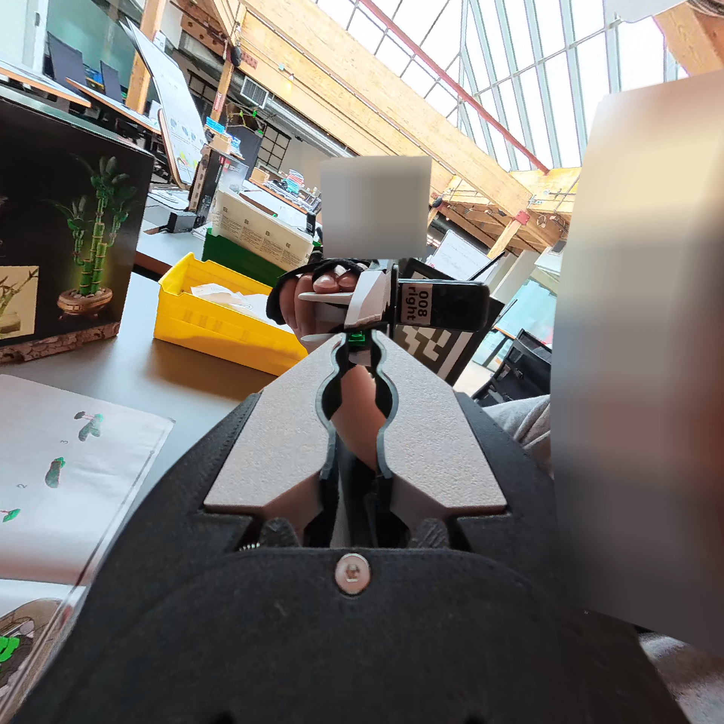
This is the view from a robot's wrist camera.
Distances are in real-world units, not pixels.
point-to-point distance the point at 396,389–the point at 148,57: 1482mm
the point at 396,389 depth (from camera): 97mm
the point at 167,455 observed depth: 349mm
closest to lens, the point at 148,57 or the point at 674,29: the point at 148,57
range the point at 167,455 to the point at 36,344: 205mm
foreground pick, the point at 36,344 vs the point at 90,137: the point at 90,137
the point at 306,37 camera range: 4740mm
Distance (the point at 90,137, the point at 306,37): 6593mm
